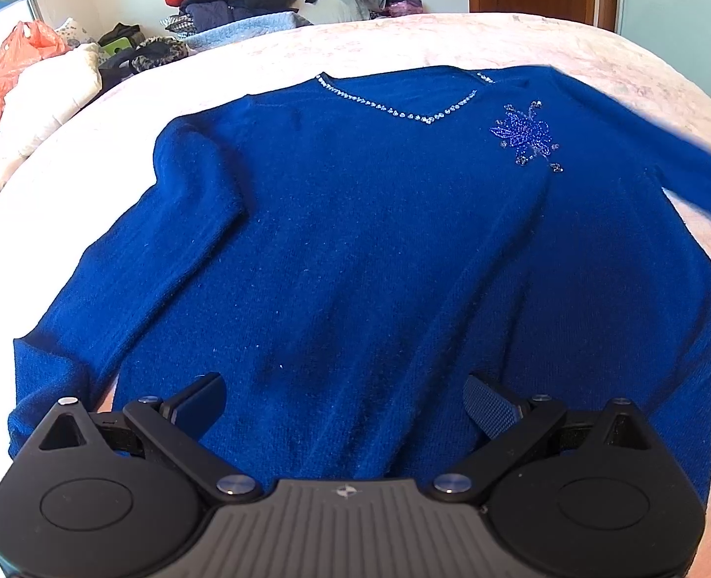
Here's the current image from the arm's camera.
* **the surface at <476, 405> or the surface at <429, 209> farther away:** The surface at <429, 209>
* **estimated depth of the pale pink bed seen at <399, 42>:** 0.482 metres
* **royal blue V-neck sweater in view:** Yes
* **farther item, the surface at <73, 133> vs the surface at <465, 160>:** The surface at <73, 133>
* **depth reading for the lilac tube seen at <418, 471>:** No lilac tube visible
